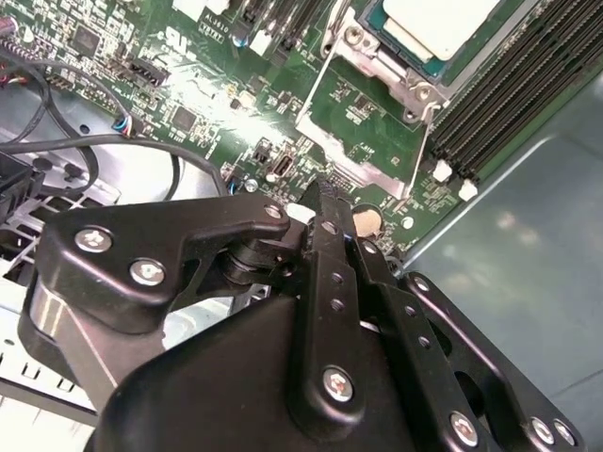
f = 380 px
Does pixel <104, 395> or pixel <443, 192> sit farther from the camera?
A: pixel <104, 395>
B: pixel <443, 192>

B

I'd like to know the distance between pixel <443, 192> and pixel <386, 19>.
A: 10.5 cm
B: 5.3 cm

A

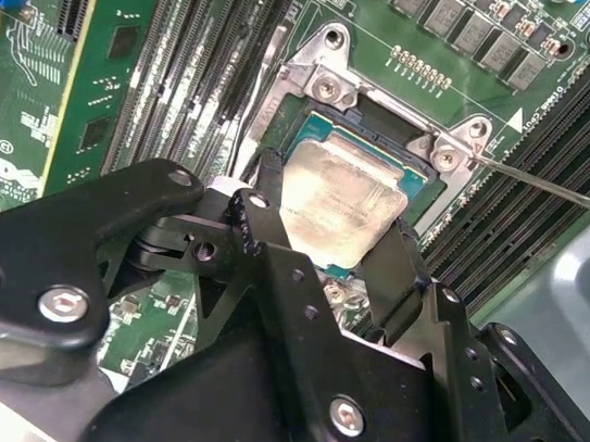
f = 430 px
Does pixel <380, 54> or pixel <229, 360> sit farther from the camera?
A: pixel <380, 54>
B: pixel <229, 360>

A

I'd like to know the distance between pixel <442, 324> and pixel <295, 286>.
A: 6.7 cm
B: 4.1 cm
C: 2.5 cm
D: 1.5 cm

B

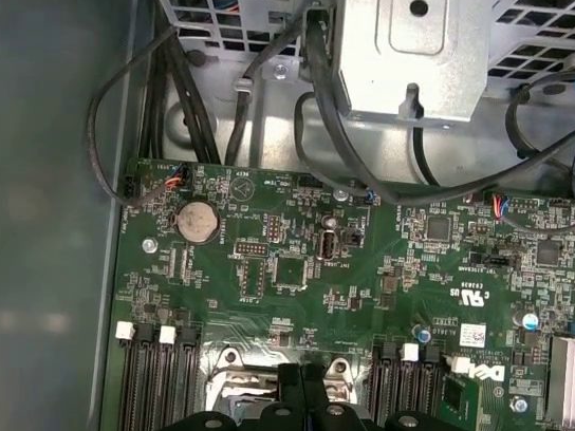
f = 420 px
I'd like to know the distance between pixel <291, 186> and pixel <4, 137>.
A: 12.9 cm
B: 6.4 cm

A

